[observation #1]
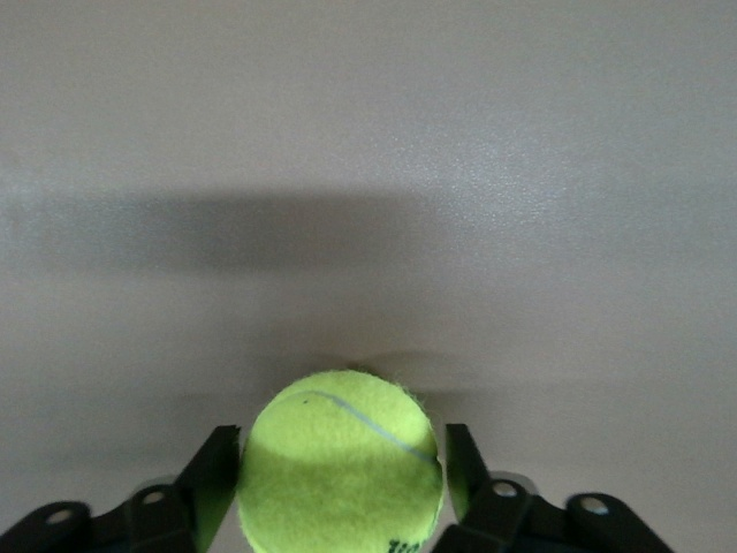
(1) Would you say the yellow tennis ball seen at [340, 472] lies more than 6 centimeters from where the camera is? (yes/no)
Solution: yes
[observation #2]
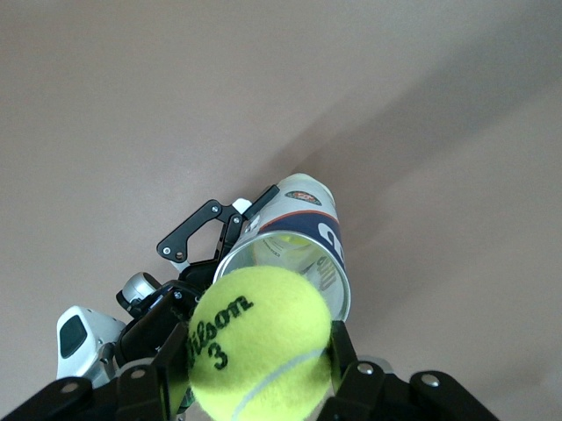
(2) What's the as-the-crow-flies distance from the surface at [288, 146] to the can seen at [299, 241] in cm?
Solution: 21 centimeters
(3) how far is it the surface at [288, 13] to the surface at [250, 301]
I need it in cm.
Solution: 32 centimeters
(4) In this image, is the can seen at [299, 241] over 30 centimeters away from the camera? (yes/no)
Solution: no
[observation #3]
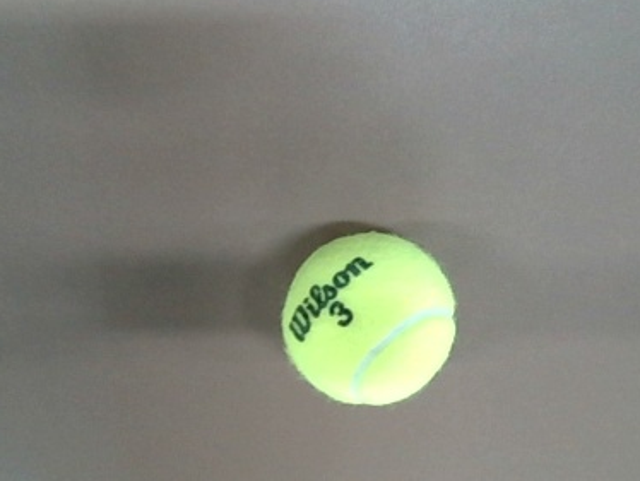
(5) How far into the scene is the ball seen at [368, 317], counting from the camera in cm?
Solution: 23 centimeters
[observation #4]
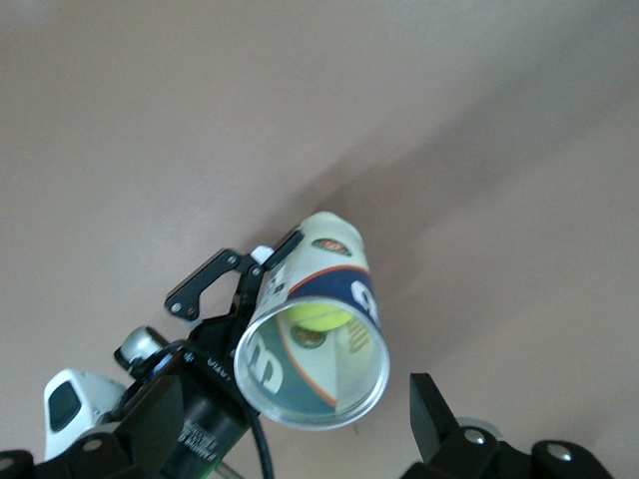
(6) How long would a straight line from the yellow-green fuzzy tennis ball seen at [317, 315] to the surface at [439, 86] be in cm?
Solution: 24 centimeters
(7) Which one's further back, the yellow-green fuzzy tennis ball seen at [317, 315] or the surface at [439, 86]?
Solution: the surface at [439, 86]
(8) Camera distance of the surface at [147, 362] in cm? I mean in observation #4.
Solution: 25 centimeters
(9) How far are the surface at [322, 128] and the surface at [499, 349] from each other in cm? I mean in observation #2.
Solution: 37 centimeters
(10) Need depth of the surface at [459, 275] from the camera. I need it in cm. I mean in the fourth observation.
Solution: 40 centimeters
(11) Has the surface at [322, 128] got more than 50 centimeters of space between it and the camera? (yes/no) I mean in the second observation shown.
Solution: no
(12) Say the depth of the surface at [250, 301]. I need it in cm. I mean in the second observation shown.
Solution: 13 centimeters
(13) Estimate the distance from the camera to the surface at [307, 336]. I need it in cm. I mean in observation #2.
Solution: 13 centimeters
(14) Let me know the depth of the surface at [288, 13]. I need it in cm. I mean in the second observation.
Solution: 34 centimeters
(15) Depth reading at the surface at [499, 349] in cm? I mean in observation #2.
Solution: 44 centimeters
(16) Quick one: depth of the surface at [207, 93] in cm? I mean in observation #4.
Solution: 37 centimeters
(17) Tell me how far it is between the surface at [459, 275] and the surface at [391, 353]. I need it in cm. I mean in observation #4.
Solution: 12 centimeters
